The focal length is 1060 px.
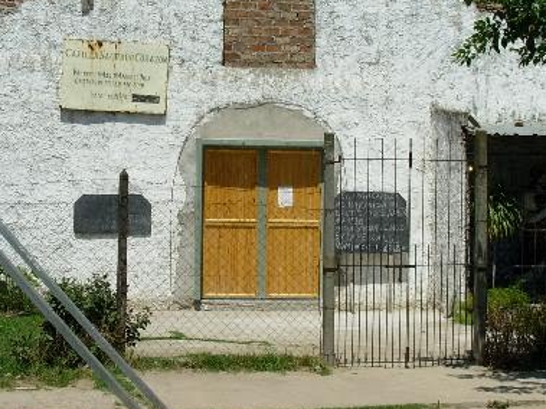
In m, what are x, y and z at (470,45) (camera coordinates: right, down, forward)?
(1.81, -1.46, 9.70)

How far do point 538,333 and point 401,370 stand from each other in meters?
1.38

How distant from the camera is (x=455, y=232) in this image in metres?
14.4

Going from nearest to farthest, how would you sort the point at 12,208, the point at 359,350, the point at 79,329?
1. the point at 79,329
2. the point at 359,350
3. the point at 12,208

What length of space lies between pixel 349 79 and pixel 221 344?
16.9ft

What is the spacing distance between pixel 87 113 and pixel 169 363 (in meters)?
5.34

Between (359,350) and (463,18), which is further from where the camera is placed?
(463,18)

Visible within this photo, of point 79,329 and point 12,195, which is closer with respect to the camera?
point 79,329

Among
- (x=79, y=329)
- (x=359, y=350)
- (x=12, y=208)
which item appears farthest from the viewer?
(x=12, y=208)

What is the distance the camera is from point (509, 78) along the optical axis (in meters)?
14.9

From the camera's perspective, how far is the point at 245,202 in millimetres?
14476

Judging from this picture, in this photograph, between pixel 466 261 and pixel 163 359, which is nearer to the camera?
pixel 163 359

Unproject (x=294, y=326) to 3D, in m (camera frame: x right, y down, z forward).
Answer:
(0.26, 1.47, 12.90)

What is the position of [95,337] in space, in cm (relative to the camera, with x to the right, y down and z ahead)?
(-125, 94, 746)

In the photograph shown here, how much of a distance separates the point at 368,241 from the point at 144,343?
13.7 ft

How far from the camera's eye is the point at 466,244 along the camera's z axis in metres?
14.0

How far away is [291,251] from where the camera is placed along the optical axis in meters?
14.5

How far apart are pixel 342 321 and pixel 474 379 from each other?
371 centimetres

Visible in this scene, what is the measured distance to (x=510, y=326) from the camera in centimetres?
1015

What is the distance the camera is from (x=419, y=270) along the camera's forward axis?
1442cm

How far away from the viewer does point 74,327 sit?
9301 mm

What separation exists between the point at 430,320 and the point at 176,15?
5257 millimetres

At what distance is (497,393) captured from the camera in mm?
8994
